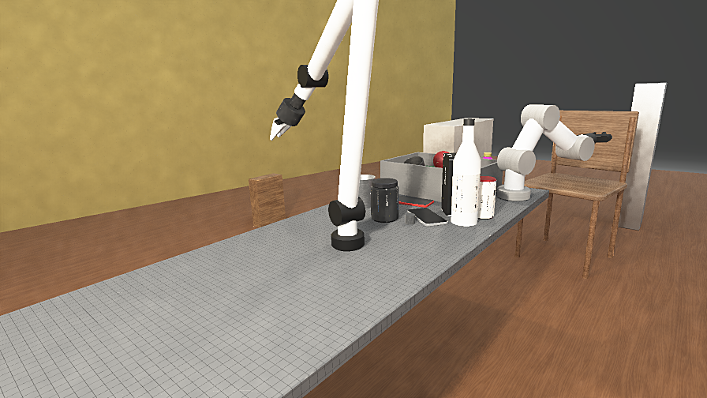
From where the picture was taken, the phone at pixel (415, 201) is about 4.4 feet away.
Between the phone at pixel (415, 201) and the jar at pixel (384, 200), the distance is 0.8 feet.
The can at pixel (487, 197) appears at a camera distance of 3.7 feet.
The camera sees the jar at pixel (384, 200) at a depth of 3.7 feet.
A string stretched from the surface at (617, 224) to the can at pixel (487, 197) would measure 5.2 feet.
From the lens, the surface at (581, 184) is about 7.1 feet away.
From the camera's viewpoint, the farther of the surface at (466, 310) and the surface at (161, 258) is the surface at (161, 258).
Comparing how far the surface at (489, 154) and the surface at (211, 373) are from the camera, the nearer is the surface at (211, 373).
